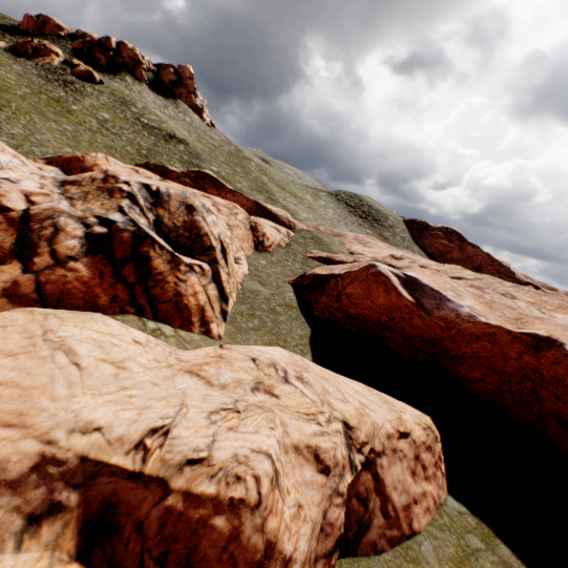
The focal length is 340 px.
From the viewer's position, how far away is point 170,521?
7.77 metres

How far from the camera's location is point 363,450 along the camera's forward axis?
41.7 feet

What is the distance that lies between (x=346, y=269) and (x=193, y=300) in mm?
12858

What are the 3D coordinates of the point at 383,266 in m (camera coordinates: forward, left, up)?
(22.98, -6.98, 1.26)

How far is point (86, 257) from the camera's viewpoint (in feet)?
46.7

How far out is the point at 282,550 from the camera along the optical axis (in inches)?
326

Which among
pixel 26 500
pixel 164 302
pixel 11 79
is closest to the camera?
pixel 26 500

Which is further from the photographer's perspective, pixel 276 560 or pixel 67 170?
pixel 67 170

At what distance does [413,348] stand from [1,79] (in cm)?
4956

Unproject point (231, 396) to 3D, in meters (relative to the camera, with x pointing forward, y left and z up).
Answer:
(11.66, 1.75, -3.79)

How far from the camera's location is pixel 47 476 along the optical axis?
26.2 ft

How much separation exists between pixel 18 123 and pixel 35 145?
13.2 ft

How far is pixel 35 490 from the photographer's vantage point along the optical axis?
7.82m

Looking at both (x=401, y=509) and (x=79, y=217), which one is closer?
(x=401, y=509)

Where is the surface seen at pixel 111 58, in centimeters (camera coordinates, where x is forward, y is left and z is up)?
(5510, 2796, 3693)

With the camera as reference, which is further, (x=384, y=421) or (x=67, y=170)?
(x=67, y=170)

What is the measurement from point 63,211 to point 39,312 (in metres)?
4.53

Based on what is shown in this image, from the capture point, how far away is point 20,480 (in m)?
7.85

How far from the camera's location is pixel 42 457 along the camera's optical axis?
8244 millimetres

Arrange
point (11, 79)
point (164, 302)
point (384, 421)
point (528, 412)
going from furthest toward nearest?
point (11, 79) > point (528, 412) > point (164, 302) > point (384, 421)

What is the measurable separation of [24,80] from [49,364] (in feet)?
152

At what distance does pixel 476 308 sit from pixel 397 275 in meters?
5.43

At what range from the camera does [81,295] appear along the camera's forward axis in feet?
45.5
